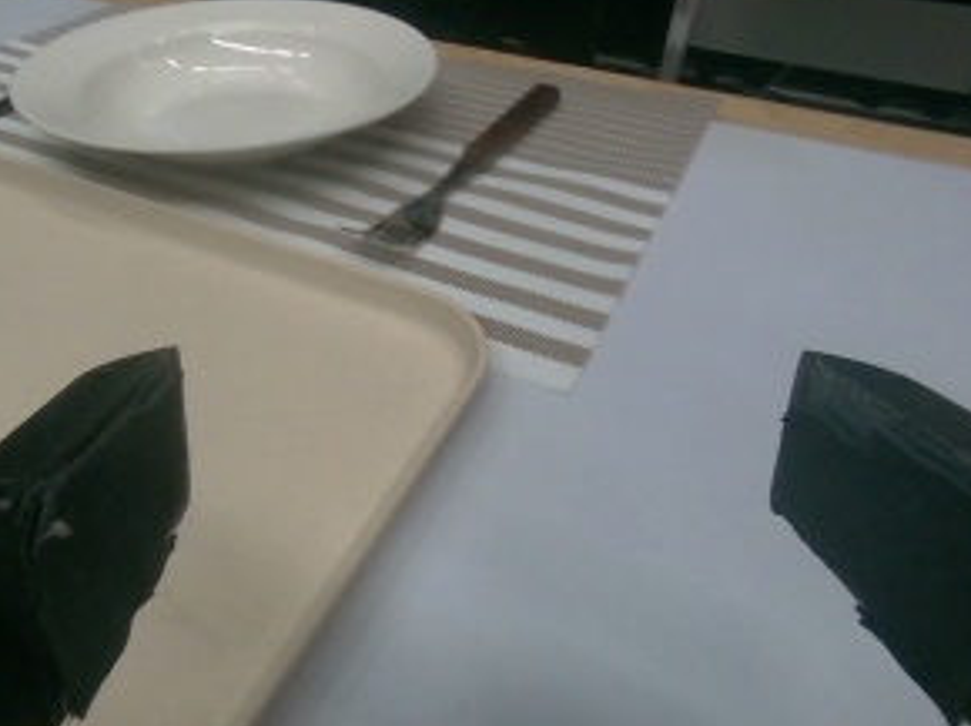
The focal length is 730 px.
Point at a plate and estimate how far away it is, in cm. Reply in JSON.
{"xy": [232, 78], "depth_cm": 42.5}
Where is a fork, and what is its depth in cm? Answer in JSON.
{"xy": [410, 225], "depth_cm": 31.4}
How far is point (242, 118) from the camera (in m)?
0.386
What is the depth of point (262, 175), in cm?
35.2
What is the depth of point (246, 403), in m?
0.235
